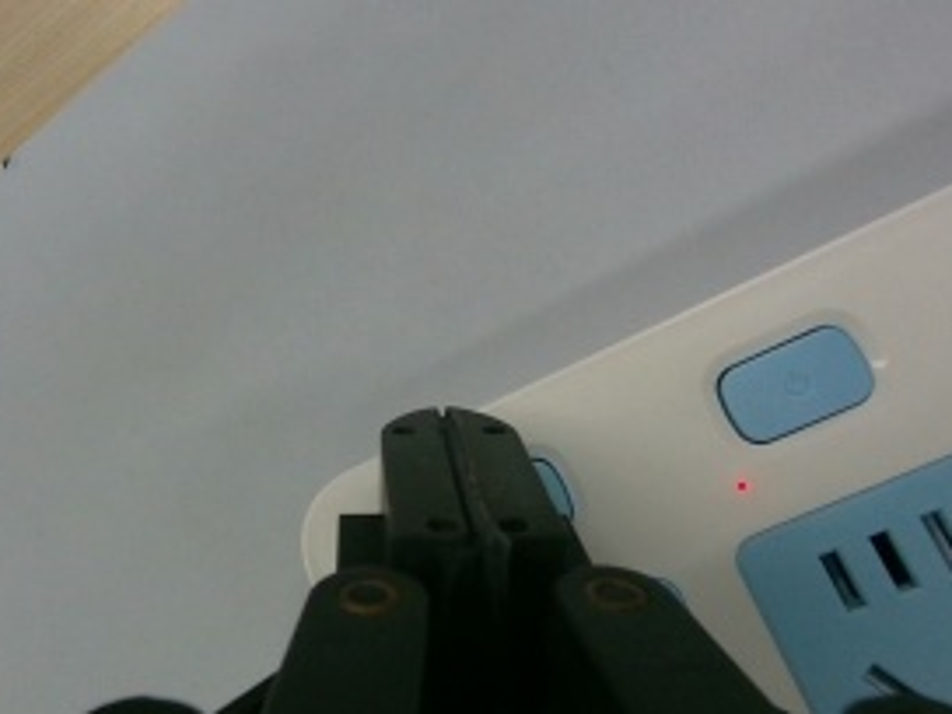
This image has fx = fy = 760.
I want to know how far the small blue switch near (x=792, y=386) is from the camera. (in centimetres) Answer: About 10.0 centimetres
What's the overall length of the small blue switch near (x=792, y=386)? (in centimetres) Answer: About 1.8 centimetres
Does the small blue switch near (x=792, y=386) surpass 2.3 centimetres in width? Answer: No
